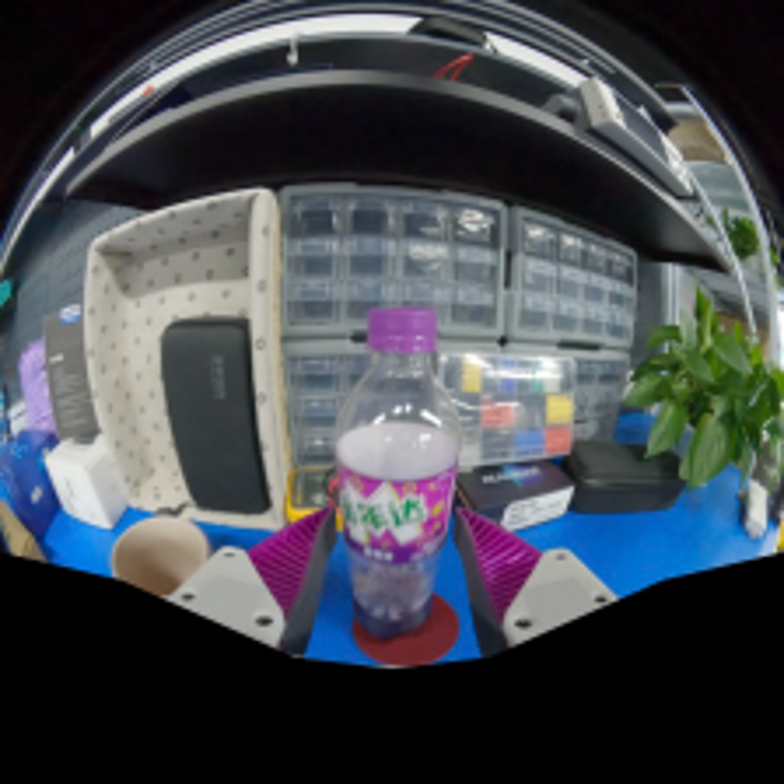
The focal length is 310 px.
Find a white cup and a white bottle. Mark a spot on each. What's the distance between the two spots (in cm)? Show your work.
White cup: at (162, 561), depth ≈ 17.3 cm
White bottle: at (397, 435), depth ≈ 11.9 cm
Offset across the image ≈ 24.2 cm
Depth offset = 17.3 - 11.9 = 5.4 cm
Straight-line distance = sqrt(offset across the image^2 + depth offset^2) = sqrt(24.2^2 + 5.4^2) = 24.8 cm
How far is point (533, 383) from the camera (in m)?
0.350
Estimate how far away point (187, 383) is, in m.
0.240
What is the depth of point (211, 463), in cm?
27.1
